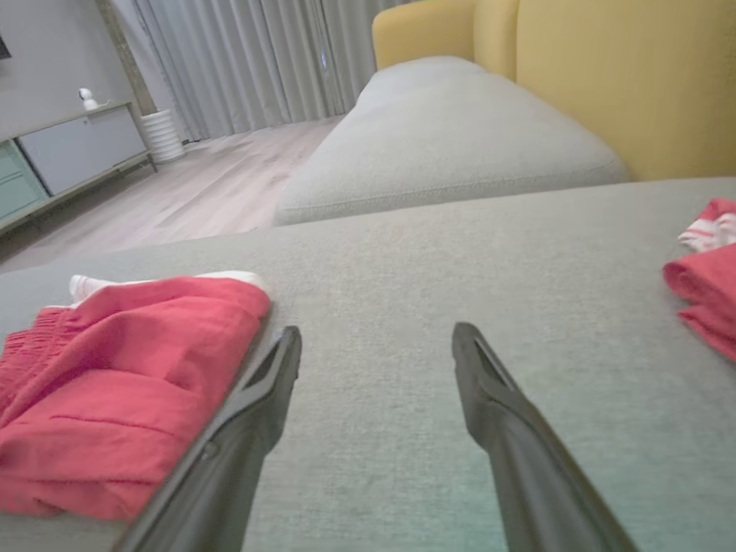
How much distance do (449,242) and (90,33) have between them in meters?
3.656

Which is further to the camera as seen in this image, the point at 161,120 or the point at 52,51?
the point at 161,120

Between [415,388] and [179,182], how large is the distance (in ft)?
8.790

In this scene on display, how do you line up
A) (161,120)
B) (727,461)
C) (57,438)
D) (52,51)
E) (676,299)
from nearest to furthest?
(727,461) < (57,438) < (676,299) < (52,51) < (161,120)

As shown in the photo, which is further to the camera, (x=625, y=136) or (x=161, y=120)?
(x=161, y=120)

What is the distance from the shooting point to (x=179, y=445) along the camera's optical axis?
157 mm

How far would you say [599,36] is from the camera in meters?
0.681

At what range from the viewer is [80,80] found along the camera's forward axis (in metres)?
2.666

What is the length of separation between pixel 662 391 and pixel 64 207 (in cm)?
321.3

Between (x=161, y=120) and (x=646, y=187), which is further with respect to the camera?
(x=161, y=120)

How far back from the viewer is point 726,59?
0.412 m

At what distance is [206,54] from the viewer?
3.443m

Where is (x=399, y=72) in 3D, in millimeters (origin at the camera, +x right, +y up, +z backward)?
(150, 953, -1844)

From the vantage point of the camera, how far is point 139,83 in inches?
117.17

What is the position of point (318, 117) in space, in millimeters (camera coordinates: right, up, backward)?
(-452, 1442, -3578)

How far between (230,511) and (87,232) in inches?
91.27

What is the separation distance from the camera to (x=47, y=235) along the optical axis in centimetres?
201.7

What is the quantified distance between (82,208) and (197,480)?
2.949 meters

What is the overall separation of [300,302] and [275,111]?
3.765 metres

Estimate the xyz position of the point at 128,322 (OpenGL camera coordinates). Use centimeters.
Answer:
(-12.1, -2.3, -18.9)

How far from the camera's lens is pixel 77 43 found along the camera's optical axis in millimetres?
2666

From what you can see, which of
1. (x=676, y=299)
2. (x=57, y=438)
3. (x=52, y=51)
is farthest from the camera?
(x=52, y=51)

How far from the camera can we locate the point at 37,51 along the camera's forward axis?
2384mm
